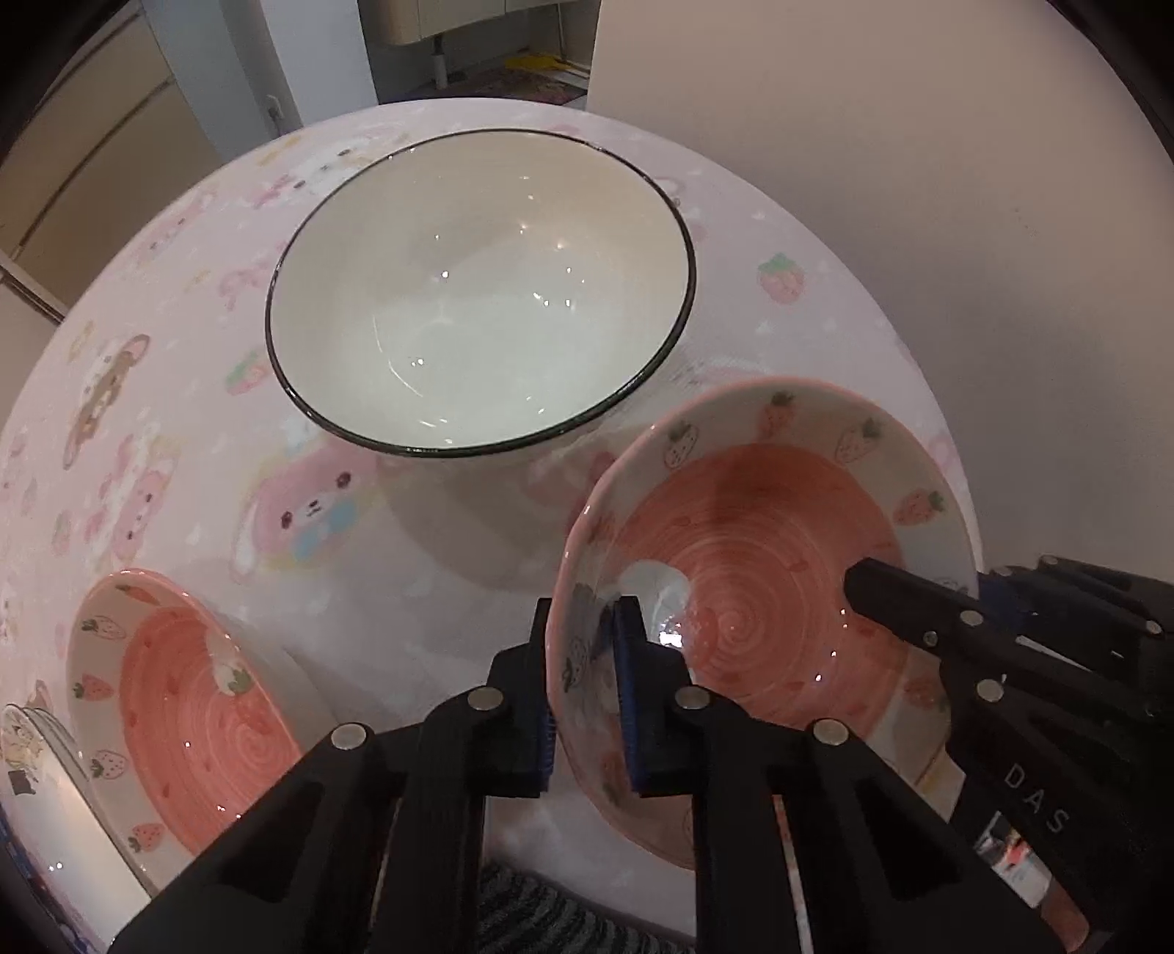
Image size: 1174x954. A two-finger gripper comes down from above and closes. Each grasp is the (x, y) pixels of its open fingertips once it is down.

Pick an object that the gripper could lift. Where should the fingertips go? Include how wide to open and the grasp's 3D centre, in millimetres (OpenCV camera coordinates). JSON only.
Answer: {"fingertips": [[263, 372], [417, 376]], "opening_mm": 58, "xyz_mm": [-77, -37, 118]}

